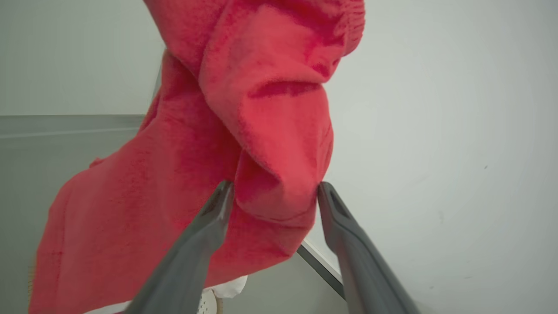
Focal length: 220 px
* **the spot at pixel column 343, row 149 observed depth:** 26.3 in.
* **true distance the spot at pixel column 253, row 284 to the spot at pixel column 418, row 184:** 21.6 in.
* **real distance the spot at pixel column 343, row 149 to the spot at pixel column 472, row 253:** 17.2 in.
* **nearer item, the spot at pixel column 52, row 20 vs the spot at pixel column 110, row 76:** The spot at pixel column 52, row 20.
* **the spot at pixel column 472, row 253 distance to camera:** 20.8 in.
